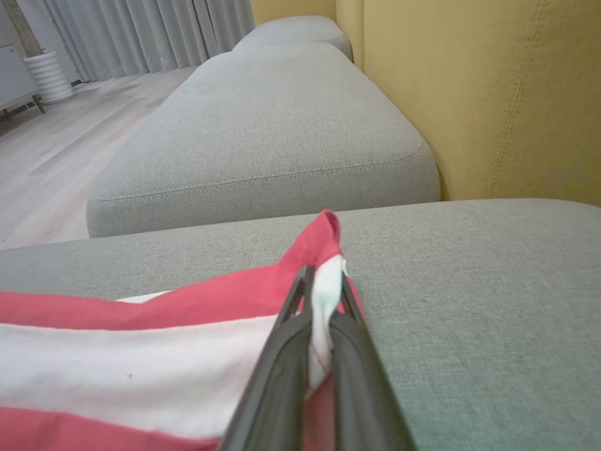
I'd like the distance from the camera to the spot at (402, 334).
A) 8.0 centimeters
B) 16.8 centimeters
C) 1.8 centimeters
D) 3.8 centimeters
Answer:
B) 16.8 centimeters
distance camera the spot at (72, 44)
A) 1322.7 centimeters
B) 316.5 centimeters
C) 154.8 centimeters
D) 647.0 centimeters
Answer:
B) 316.5 centimeters
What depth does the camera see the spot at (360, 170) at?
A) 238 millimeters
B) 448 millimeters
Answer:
B) 448 millimeters
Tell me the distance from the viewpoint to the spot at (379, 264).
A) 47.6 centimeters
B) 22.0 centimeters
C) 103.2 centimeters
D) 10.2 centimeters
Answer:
B) 22.0 centimeters
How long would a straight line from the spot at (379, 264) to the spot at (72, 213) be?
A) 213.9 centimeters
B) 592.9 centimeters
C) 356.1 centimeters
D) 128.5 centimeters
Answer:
D) 128.5 centimeters
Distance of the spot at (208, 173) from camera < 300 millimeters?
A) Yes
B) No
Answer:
B) No
